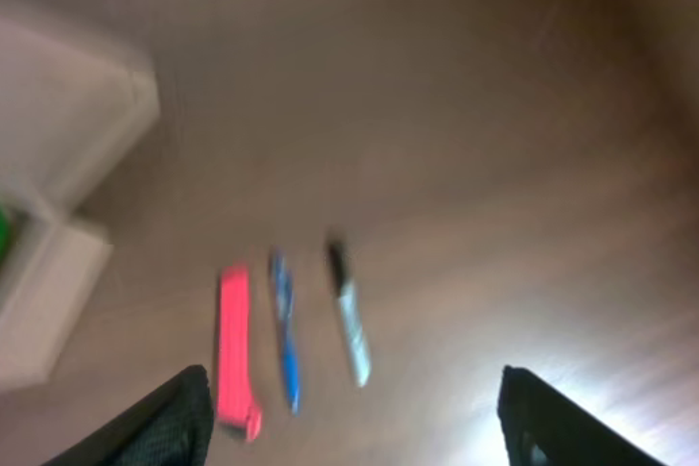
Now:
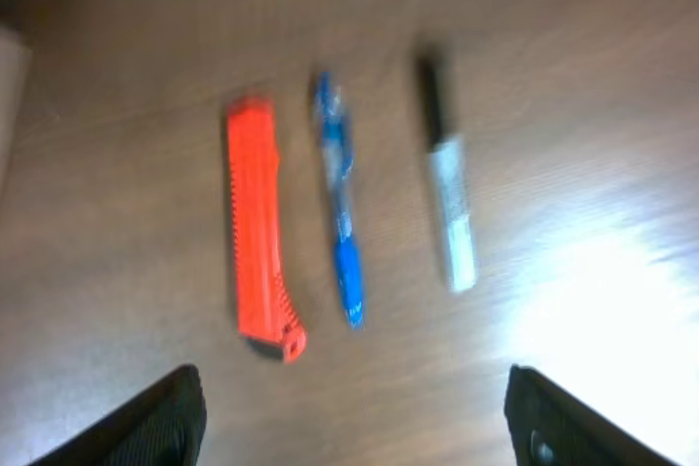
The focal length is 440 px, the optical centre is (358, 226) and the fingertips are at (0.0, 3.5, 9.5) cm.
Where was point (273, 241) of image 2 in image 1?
[244, 352]
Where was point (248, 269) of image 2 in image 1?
[227, 371]
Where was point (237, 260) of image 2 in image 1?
[220, 365]
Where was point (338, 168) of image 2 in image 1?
[285, 308]
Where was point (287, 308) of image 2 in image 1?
[250, 398]
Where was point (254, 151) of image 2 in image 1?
[236, 296]
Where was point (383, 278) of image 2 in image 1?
[312, 381]
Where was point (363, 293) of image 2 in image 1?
[299, 389]
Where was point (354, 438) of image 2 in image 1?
out of view
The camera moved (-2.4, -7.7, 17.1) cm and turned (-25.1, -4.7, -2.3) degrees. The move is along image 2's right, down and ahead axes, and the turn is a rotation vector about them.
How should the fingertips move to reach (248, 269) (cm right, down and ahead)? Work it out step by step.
In image 1: (227, 371)
Lens distortion: small
With the camera's turn undone = (227, 371) rotated by (25.1, 4.7, 2.3) degrees = (269, 168)
Shift in y = 168 - 269 = -101 px
Pixels from centre = 168 - 226 = -58 px
Depth = (focal length * move down - pixels from centre * move ahead) / shift = (440 * (-7.7) - (-58) * 17.1) / (-101) = (-3388 - (-991.8)) / (-101) = -2396.2 / (-101) = 23.7 cm
Right of the camera = (x - centre x) * depth / focal length = (248 - 358) * 23.7 / 440 = -5.9 cm
Down from the camera = (y - centre y) * depth / focal length = (269 - 226) * 23.7 / 440 = 2.3 cm
From the fingertips = (right, down, depth) - fingertips = (-5.9, 2.3, 23.7) - (0.0, 3.5, 9.5) = (-5.9, -1.2, 14.2) cm
Would closing now pinch that exact spot? no
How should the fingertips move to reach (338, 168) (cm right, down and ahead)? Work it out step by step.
In image 1: (285, 308)
Lens distortion: small
With the camera's turn undone = (285, 308) rotated by (25.1, 4.7, 2.3) degrees = (322, 110)
Shift in y = 110 - 168 = -58 px
Pixels from centre = 110 - 226 = -116 px
Depth = (focal length * move down - pixels from centre * move ahead) / shift = (440 * (-7.7) - (-116) * 17.1) / (-58) = (-3388 - (-1983.6)) / (-58) = -1404.4 / (-58) = 24.2 cm
Right of the camera = (x - centre x) * depth / focal length = (338 - 358) * 24.2 / 440 = -1.1 cm
Down from the camera = (y - centre y) * depth / focal length = (168 - 226) * 24.2 / 440 = -3.2 cm
From the fingertips = (right, down, depth) - fingertips = (-1.1, -3.2, 24.2) - (0.0, 3.5, 9.5) = (-1.1, -6.7, 14.7) cm
Would closing now pinch that exact spot? no
